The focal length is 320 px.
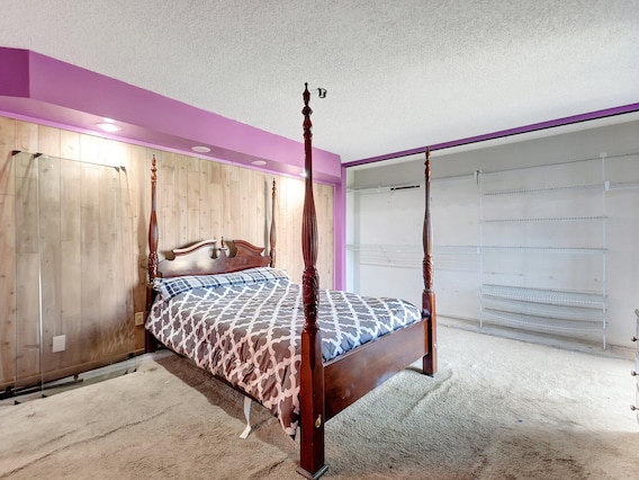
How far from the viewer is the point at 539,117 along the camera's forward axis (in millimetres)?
3218

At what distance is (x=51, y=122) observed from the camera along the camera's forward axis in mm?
2531

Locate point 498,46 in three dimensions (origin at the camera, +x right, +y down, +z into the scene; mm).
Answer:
(1134, -1221, 2052)

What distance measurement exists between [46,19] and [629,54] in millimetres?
3575

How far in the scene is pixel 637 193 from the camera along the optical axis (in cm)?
326

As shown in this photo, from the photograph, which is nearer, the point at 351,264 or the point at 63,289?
the point at 63,289

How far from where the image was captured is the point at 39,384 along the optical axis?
247cm

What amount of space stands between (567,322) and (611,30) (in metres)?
2.95

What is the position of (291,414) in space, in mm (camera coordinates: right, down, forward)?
(-137, 857, 1585)

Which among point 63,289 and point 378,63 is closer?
point 378,63

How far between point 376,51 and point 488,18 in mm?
643

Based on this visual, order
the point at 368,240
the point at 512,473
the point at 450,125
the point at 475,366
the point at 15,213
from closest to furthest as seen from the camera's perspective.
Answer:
1. the point at 512,473
2. the point at 15,213
3. the point at 475,366
4. the point at 450,125
5. the point at 368,240

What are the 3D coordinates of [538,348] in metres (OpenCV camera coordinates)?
(2.25, 1.12, 3.35)

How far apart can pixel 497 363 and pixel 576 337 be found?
1.42 m

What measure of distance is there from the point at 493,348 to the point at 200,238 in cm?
329

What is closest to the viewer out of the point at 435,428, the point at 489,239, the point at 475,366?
the point at 435,428

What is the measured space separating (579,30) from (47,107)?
11.4 ft

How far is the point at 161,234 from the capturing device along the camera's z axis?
319cm

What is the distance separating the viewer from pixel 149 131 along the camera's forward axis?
8.98 feet

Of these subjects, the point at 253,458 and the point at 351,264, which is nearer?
the point at 253,458

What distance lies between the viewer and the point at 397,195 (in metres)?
5.04

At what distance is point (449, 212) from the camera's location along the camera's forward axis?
4.52 metres

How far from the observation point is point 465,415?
2094 millimetres
